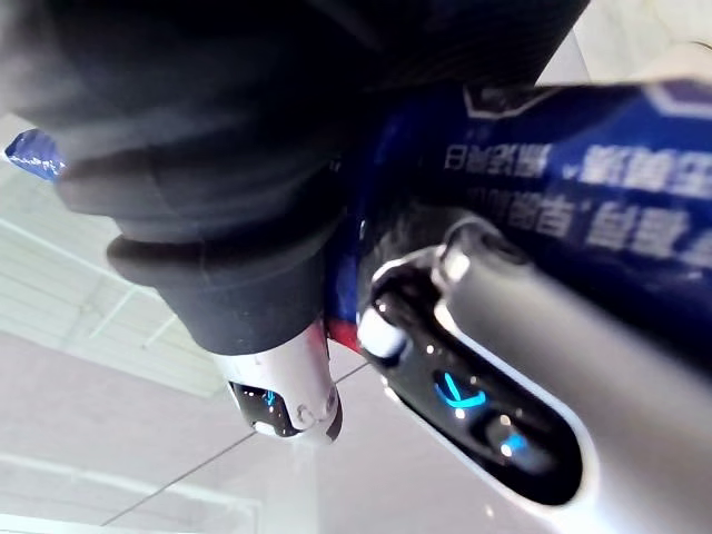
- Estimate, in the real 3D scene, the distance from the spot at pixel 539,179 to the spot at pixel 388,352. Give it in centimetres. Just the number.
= 4.8
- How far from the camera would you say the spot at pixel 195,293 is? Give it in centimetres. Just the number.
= 7.7
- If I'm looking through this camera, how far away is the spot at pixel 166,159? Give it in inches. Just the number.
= 2.3
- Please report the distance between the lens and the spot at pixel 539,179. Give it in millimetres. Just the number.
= 60
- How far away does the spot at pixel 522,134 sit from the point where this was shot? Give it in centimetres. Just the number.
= 6.3
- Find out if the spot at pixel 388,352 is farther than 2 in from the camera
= yes
